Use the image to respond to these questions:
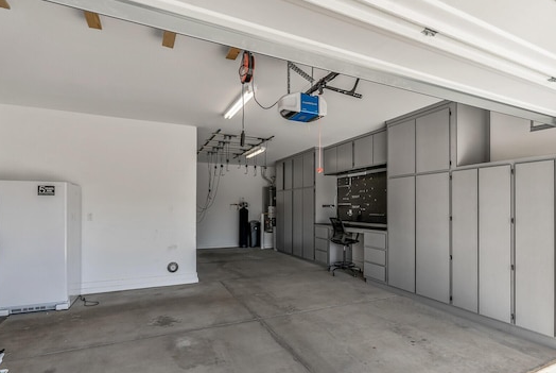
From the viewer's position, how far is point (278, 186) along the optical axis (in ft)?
30.5

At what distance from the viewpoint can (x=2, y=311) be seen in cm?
375

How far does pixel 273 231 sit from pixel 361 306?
5.98 m

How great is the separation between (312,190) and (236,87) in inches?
160

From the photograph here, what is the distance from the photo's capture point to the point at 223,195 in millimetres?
10156

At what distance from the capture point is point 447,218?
3839mm

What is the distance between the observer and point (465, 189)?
11.9ft

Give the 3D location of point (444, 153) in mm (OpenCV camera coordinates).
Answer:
(2267, -441, 3924)

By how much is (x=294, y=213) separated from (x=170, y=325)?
5.12 meters

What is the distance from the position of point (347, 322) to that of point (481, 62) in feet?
9.51

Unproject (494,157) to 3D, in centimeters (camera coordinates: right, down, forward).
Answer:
(284, -37, 373)

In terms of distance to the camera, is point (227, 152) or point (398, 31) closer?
point (398, 31)

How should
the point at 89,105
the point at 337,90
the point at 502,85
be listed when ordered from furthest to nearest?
the point at 89,105, the point at 337,90, the point at 502,85

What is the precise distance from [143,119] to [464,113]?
4.94m

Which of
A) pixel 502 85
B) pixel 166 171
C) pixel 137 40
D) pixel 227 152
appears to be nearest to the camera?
pixel 502 85

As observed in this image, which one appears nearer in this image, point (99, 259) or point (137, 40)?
point (137, 40)

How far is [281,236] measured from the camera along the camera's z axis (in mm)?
8935

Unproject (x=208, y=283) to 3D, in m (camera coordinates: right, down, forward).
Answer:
(-1.25, 1.77, 5.34)

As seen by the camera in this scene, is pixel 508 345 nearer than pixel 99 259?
Yes

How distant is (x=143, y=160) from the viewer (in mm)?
5278

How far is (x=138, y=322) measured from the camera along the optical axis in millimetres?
3511

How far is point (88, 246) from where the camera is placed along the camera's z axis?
4.86 m

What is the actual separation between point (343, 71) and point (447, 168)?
104 inches
